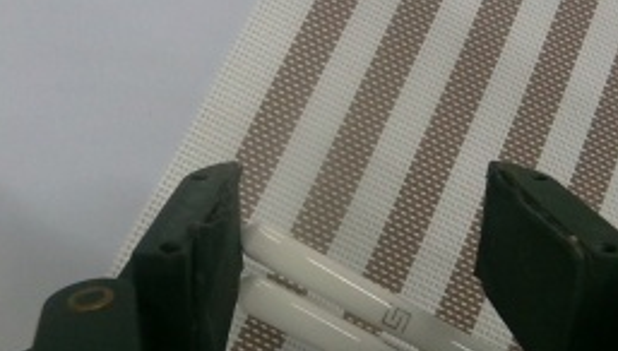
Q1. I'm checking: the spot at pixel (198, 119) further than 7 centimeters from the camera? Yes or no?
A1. yes

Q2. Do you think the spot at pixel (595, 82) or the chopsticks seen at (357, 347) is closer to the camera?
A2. chopsticks seen at (357, 347)

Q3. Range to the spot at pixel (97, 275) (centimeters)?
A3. 13.5

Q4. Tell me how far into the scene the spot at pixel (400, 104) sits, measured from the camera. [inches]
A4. 5.9

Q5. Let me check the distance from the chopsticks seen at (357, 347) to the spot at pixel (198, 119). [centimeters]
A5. 7.3

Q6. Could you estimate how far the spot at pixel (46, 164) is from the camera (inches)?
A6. 5.4

